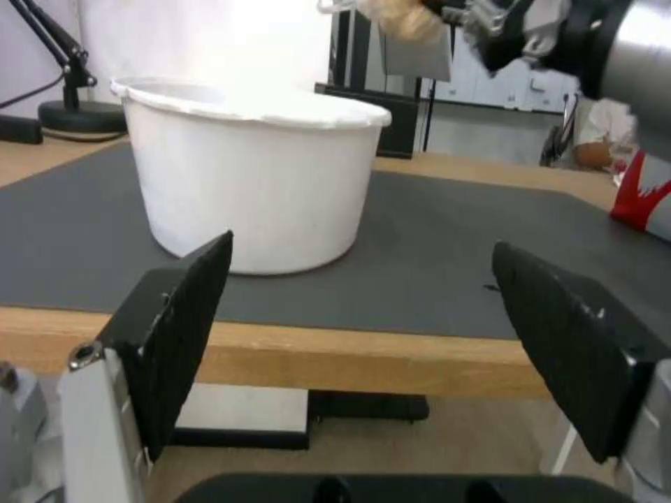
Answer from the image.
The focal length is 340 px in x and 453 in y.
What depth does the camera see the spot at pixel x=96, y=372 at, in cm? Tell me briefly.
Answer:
Its depth is about 7.1cm.
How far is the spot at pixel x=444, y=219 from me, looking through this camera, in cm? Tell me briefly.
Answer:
I'd estimate 42.3cm.
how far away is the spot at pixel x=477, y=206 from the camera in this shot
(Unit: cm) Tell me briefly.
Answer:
Maybe 48.2cm.
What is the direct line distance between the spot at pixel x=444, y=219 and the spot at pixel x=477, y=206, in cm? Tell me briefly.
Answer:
Estimated: 9.2cm.
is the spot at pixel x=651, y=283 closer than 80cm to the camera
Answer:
Yes.
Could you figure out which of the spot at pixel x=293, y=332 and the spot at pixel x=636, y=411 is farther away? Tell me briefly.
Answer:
It's the spot at pixel x=293, y=332.
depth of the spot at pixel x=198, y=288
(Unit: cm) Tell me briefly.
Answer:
10.3cm, roughly.
